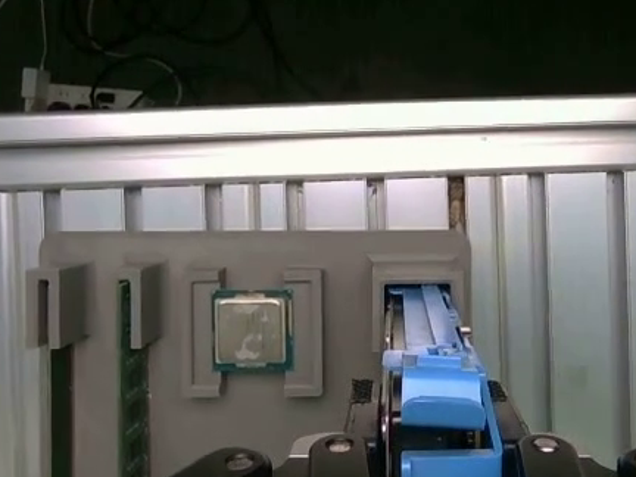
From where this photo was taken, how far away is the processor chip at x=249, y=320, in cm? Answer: About 26.7 cm.
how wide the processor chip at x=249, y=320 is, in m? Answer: It's about 0.035 m across.
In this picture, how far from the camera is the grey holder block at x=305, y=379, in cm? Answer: It's about 26.9 cm away.
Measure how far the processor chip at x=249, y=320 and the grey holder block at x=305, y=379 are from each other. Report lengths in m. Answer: They're about 0.038 m apart.
